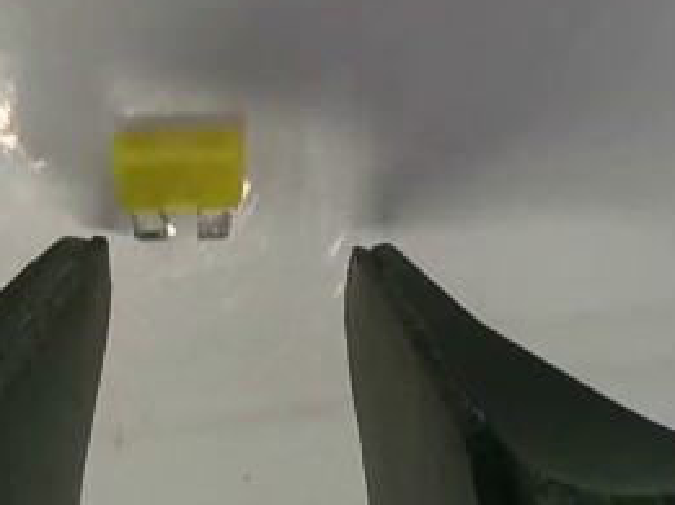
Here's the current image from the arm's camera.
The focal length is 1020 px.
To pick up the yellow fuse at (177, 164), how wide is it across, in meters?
0.019 m

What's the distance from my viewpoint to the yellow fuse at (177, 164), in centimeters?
14.6 cm

